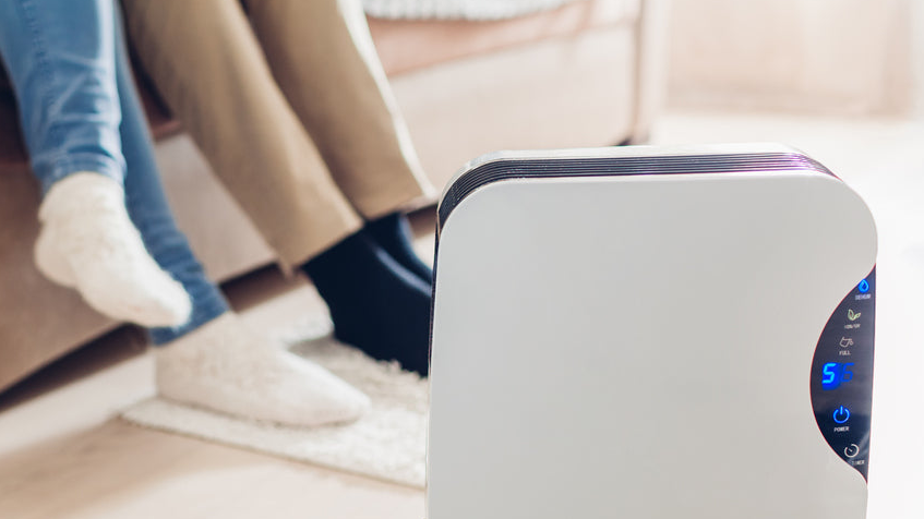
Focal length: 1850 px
quick check: the air purifier device or the black sock at x=374, y=301 closer to cam? Answer: The air purifier device
Quick one: is the white slipper sock at x=252, y=378 under 0.14 feet wide? Answer: No
